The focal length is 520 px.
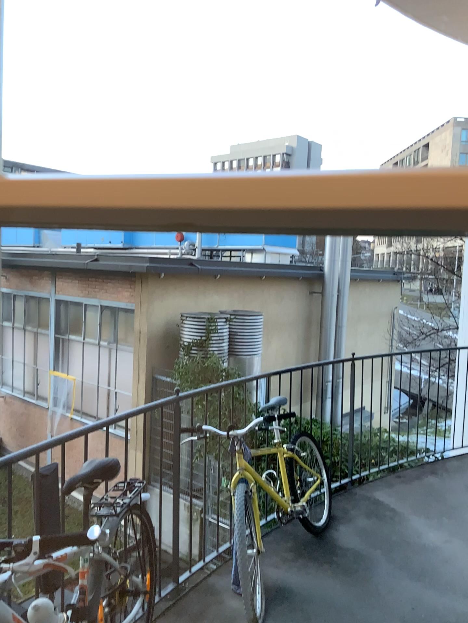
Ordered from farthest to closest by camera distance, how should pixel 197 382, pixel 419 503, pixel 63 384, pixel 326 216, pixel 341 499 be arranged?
pixel 197 382 → pixel 63 384 → pixel 341 499 → pixel 419 503 → pixel 326 216

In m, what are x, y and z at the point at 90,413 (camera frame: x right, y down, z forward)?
(-0.27, 0.21, 0.98)

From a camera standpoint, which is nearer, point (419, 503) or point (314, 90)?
point (419, 503)

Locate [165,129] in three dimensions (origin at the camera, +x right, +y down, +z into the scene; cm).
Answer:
(-16, -43, 127)

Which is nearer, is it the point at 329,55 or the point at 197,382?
the point at 197,382

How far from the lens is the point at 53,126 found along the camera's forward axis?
0.83m

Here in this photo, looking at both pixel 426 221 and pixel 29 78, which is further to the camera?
pixel 29 78

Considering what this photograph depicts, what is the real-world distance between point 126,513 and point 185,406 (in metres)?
0.36

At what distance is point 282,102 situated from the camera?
2.23 m

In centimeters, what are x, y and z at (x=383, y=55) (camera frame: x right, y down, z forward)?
(123, -204, 425)

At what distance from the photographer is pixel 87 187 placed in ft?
1.01

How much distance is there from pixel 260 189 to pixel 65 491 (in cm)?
82

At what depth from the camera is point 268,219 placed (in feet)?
0.95

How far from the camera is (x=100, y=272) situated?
1017 millimetres

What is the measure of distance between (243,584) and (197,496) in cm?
68

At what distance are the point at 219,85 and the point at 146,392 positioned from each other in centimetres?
96

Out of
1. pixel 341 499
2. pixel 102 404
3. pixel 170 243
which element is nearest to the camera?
pixel 341 499

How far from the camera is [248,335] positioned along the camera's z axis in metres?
1.89

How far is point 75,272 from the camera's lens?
93 cm

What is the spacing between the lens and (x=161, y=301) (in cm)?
131

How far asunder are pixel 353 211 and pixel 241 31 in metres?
1.70

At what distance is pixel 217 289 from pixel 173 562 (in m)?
0.80

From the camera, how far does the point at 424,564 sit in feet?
2.33
